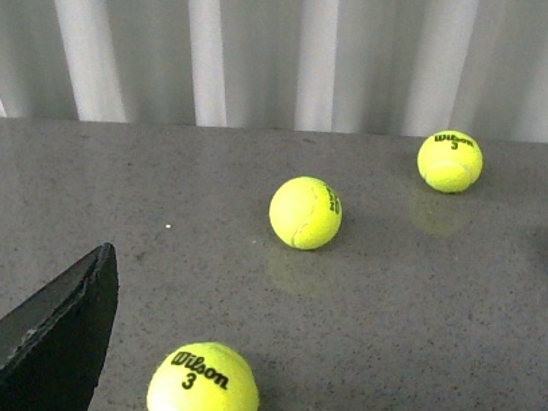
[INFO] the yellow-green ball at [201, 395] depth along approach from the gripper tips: 120 mm
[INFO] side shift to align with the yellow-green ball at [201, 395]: 56 mm to the left
